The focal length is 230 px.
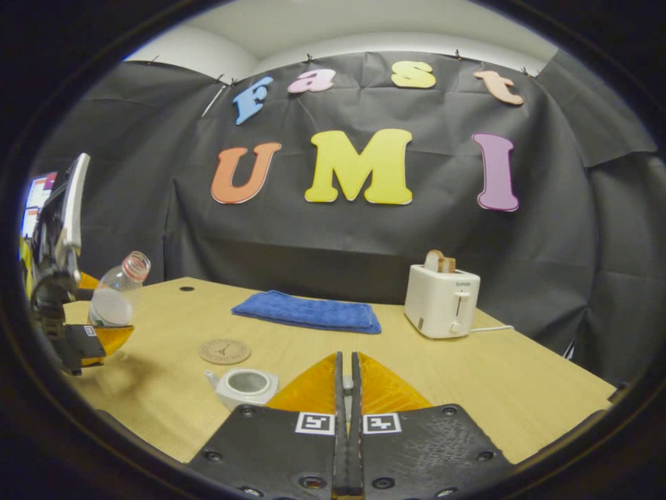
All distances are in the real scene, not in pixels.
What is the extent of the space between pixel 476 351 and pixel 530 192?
23.00 inches

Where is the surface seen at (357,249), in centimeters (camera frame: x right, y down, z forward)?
(7.5, -0.3, 68.8)

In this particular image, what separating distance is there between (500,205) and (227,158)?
99.7 centimetres

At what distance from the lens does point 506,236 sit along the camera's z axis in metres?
0.56

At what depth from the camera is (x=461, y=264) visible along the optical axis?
623 mm

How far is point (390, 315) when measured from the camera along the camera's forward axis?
0.60 m

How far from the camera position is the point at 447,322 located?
42.7cm

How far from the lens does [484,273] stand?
60.2 cm

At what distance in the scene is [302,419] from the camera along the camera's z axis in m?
0.06

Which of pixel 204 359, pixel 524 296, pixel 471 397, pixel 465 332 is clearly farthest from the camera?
pixel 524 296

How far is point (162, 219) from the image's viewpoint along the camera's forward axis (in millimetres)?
749

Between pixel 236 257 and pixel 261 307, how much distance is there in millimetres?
350

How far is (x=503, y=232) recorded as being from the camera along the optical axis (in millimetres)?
563

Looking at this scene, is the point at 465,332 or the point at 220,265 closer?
the point at 465,332

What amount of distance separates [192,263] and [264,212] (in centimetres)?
39.9

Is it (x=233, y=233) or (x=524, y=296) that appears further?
(x=233, y=233)

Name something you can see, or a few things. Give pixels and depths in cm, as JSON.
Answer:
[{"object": "blue towel", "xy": [309, 312], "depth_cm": 52.0}, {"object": "worktop", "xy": [431, 368], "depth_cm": 31.0}, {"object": "teapot", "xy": [243, 387], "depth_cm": 18.6}, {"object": "white toaster", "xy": [441, 301], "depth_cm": 42.9}]

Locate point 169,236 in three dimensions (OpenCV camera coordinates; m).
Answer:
(-0.666, -0.082, 0.760)
